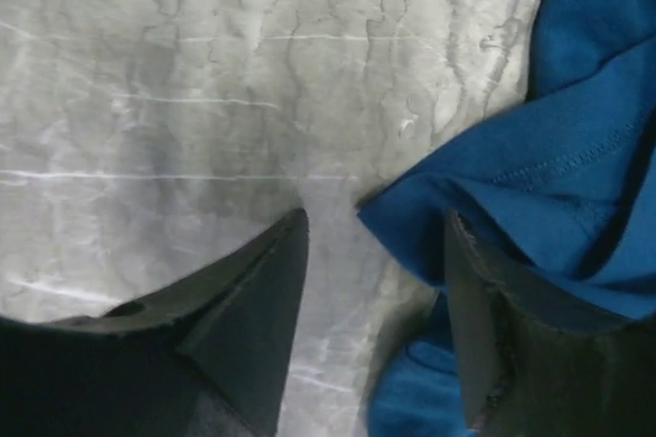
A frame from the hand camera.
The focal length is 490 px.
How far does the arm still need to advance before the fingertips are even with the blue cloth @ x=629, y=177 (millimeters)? around 8 mm
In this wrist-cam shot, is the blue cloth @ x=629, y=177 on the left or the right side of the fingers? right
